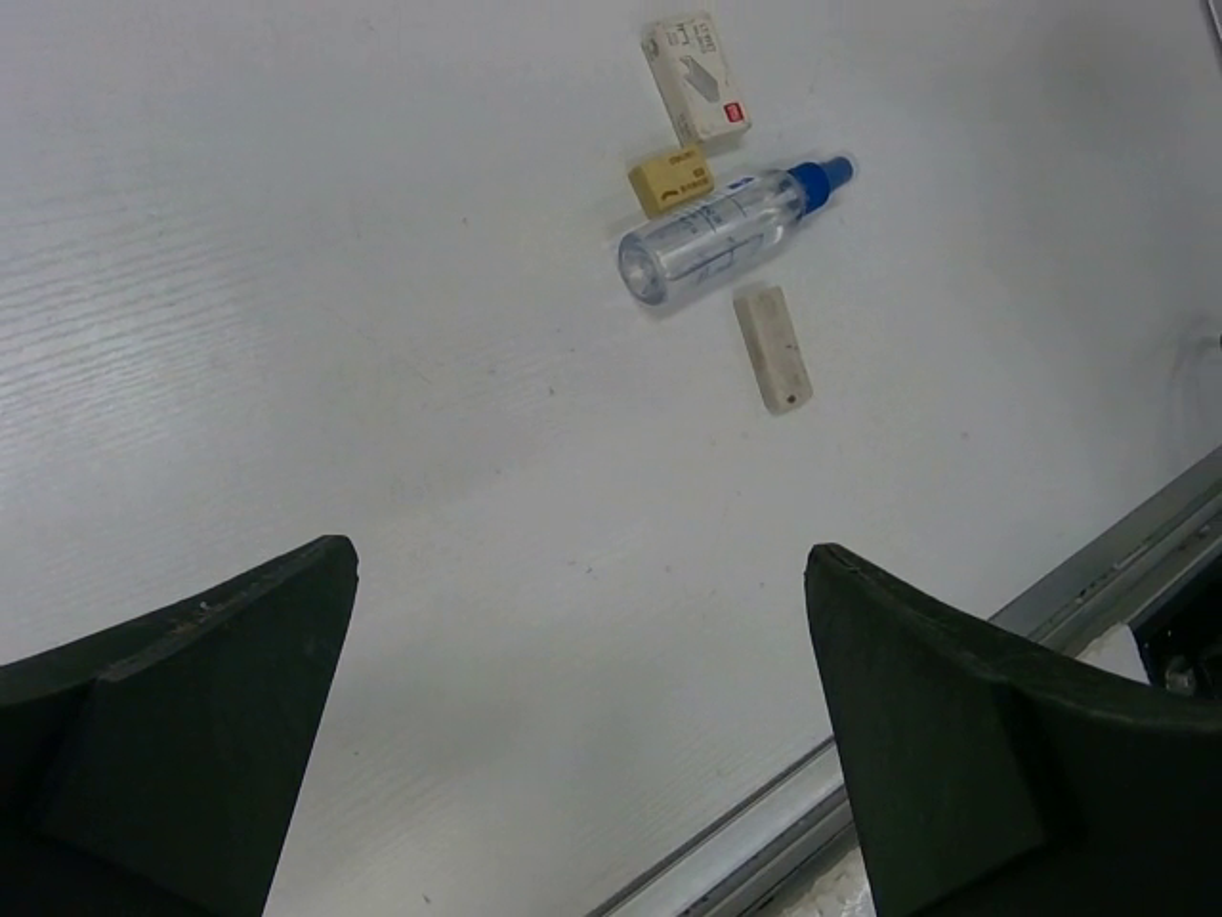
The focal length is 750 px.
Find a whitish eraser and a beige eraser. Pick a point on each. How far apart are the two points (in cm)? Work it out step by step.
Whitish eraser: at (697, 86), depth ≈ 32.5 cm
Beige eraser: at (760, 310), depth ≈ 33.4 cm
Difference in the image plane ≈ 10.1 cm
Depth difference = 33.4 − 32.5 = 0.9 cm
Distance = √(difference in the image plane² + depth difference²) = √(10.1² + 0.9²) = 10.1 cm
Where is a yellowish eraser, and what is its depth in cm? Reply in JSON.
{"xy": [676, 176], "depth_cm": 32.0}
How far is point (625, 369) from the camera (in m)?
0.314
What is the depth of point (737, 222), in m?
0.308
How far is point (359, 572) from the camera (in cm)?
26.4
